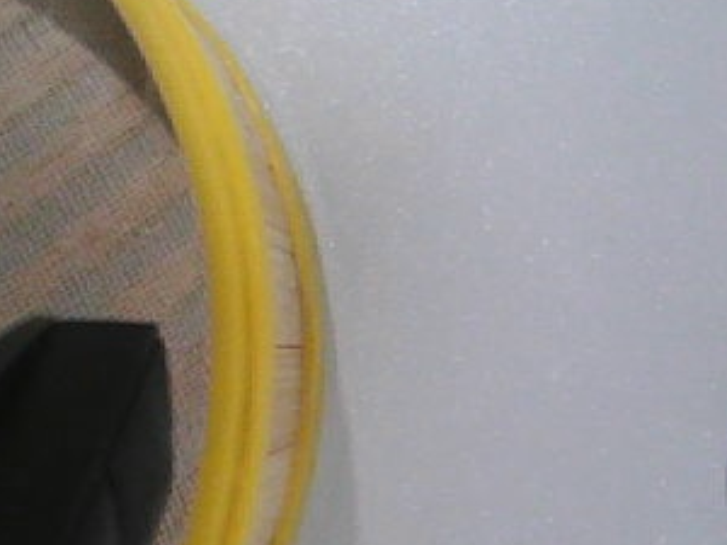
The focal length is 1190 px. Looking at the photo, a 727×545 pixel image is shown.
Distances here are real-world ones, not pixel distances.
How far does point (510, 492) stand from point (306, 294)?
0.192 ft

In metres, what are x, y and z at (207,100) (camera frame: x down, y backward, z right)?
(-0.028, -0.192, -0.025)

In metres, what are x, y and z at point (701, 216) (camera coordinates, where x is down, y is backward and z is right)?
(-0.011, -0.245, 0.071)

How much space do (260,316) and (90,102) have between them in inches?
2.53

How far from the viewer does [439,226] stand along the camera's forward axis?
0.250m

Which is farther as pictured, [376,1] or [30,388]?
[376,1]

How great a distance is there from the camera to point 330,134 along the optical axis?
0.833 feet

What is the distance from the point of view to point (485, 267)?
248 millimetres

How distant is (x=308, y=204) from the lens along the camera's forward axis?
25.3 centimetres

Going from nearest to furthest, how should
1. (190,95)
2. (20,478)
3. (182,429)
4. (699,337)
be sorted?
(20,478)
(190,95)
(182,429)
(699,337)

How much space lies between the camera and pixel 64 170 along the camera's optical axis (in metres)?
0.226

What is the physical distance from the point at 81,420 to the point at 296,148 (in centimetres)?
15.9

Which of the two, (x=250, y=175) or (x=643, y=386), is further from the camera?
(x=643, y=386)

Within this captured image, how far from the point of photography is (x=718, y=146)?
9.67 inches

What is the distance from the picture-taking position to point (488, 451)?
0.804ft

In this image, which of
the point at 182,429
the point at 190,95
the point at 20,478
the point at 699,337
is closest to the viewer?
the point at 20,478

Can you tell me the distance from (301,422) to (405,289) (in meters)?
0.037

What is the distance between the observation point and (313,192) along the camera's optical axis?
0.254 meters

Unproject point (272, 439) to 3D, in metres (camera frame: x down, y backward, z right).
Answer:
(0.027, -0.197, -0.014)

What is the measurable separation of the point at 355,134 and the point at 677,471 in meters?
0.096

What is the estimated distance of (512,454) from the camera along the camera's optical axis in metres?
0.245

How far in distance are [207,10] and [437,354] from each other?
3.53 inches
